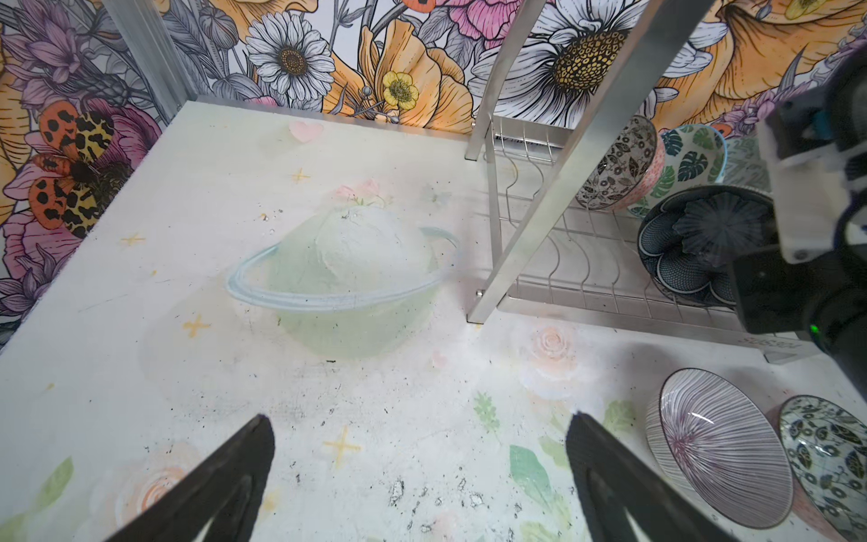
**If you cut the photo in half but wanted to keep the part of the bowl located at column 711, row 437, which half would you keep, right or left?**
right

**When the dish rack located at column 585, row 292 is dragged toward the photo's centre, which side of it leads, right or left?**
left

